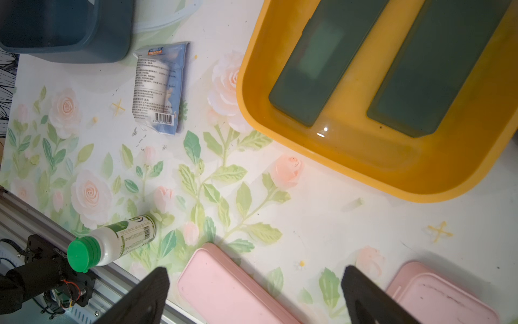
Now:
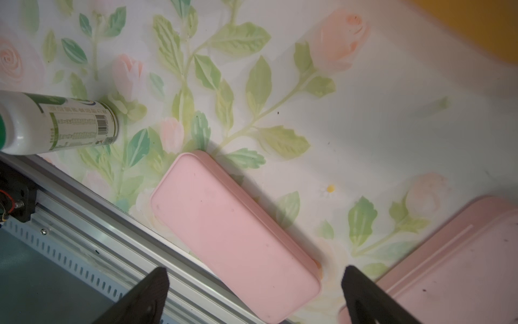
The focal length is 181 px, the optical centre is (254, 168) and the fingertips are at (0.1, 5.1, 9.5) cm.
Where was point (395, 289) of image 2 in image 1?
out of view
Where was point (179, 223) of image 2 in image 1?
[197, 300]
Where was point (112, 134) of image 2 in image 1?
[152, 236]
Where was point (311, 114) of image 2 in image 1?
[278, 213]
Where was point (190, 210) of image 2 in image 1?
[205, 290]
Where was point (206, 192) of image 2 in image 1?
[215, 276]
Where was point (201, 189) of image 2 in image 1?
[211, 274]
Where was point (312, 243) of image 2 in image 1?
[297, 307]
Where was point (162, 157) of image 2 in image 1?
[184, 249]
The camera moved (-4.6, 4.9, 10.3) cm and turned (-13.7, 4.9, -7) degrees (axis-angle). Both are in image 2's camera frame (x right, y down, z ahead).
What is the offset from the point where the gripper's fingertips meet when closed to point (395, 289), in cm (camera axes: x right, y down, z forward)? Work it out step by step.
In image 1: out of view, so can't triangulate
Estimated depth ≈ 17.5 cm
Right of the camera ≈ 13.7 cm
Down from the camera ≈ 10.9 cm
From the fingertips = (right, down, depth) - fingertips = (13.7, 10.9, 17.5) - (0.1, 5.1, 9.5) = (13.6, 5.8, 8.0) cm
Between the fingers? no
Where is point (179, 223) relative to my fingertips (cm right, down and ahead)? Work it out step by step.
In image 1: (197, 300)
Lens distortion: small, but non-square pixels can throw off triangulation
Estimated depth ≈ 20.0 cm
Right of the camera ≈ -8.3 cm
Down from the camera ≈ 5.6 cm
From the fingertips = (right, down, depth) - fingertips = (-8.3, 5.6, 20.0) - (0.1, 5.1, 9.5) = (-8.4, 0.5, 10.5) cm
Between the fingers? no
